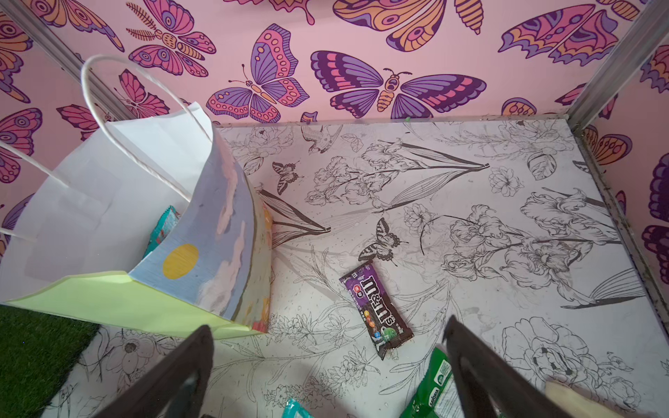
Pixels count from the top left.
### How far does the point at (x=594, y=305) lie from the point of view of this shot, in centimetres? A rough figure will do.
33 centimetres

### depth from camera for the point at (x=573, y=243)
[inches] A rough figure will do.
15 inches

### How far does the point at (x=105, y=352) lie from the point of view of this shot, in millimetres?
415 millimetres

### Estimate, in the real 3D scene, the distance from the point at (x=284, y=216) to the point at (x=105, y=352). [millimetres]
382 millimetres

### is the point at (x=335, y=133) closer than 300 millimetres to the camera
No

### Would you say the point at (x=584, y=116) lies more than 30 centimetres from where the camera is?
Yes

